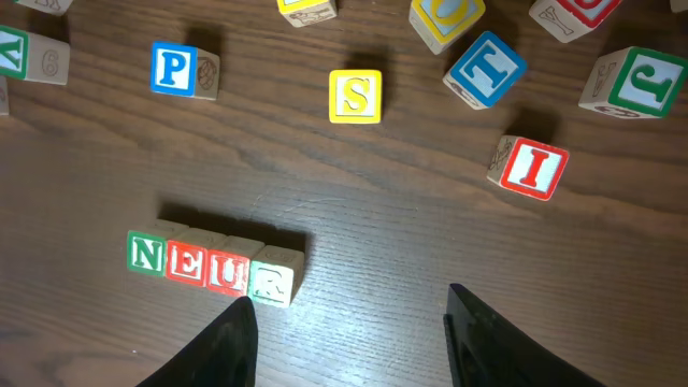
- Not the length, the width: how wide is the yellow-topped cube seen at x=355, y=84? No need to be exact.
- 1 inch
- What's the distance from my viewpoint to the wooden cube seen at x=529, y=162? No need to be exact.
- 8 inches
